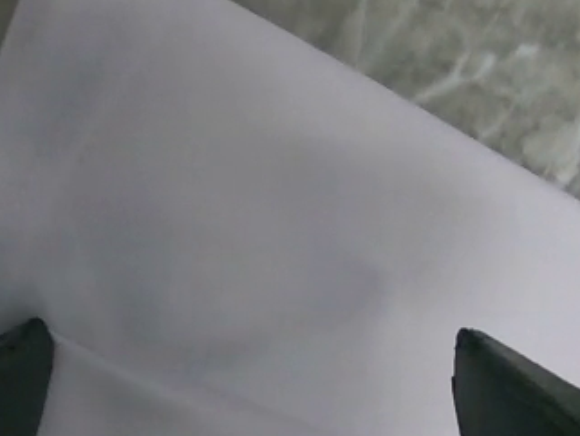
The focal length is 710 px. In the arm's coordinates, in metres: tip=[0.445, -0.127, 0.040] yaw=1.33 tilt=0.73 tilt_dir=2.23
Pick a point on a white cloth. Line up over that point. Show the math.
White cloth: pixel (255, 245)
Where the gripper would land: (205, 305)
Error right in the image ~ 0.013 m
Error up in the image ~ 0.014 m
Image right, in the arm's axes = (cos(yaw), sin(yaw)) = (cos(1.33), sin(1.33)) = (0.238, 0.971)
Image up, in the arm's axes = (-sin(yaw), cos(yaw)) = (-0.971, 0.238)
Move = error right * image right + error up * image up = 0.013 * (0.238, 0.971) + 0.014 * (-0.971, 0.238) = (-0.011, 0.016) m
Goal = tip + move = (0.445, -0.127) + (-0.011, 0.016) = (0.434, -0.111) m
Distance to move = sqrt((-0.011)**2 + 0.016**2) = 0.019 m
Lined up before the move (within 0.02 m)? 0.019 < 0.02, so yes
